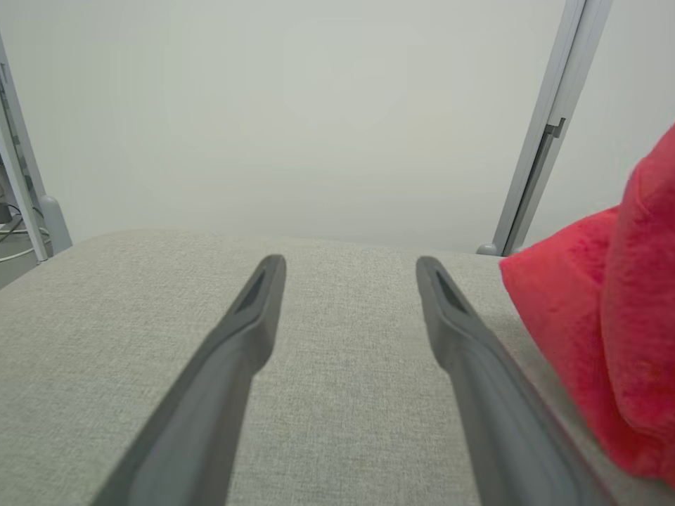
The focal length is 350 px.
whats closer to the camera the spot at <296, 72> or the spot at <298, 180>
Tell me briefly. The spot at <296, 72>, I think.
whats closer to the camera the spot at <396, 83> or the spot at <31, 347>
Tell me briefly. The spot at <31, 347>, I think.
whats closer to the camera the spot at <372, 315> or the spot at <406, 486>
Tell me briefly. The spot at <406, 486>, I think.
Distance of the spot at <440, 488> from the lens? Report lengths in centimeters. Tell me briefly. Close to 17.6 centimetres.
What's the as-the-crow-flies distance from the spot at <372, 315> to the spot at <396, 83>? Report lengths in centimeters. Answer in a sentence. They're about 44.7 centimetres apart.
